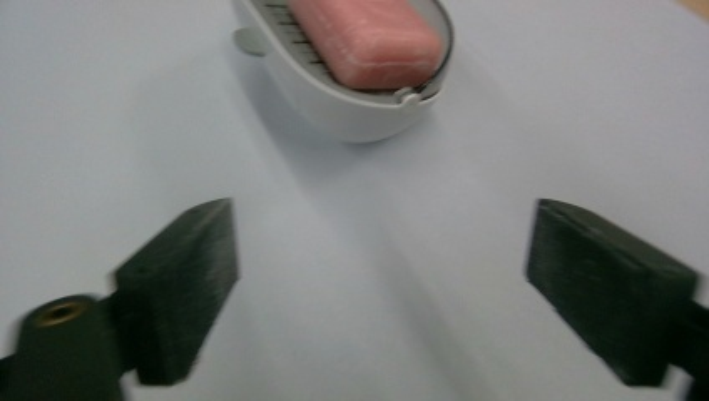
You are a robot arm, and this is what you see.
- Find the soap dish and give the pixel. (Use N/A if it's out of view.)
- (335, 92)
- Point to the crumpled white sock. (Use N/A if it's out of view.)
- N/A
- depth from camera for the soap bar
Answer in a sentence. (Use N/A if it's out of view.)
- Seen from the camera, the soap bar lies at a depth of 15.3 centimeters.
